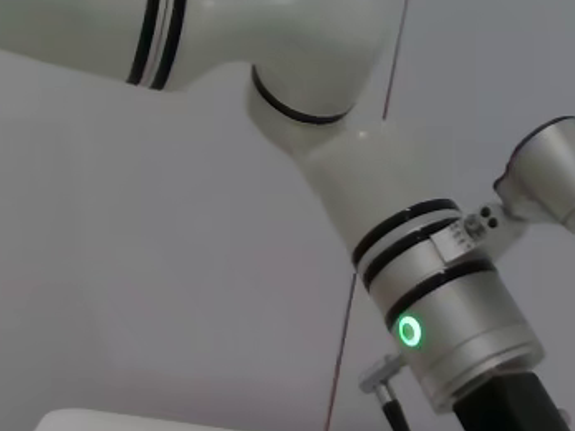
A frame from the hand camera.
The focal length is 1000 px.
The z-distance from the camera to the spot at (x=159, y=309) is 824mm.
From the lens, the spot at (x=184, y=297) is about 822mm away.
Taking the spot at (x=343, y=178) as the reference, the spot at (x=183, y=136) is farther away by 279mm.
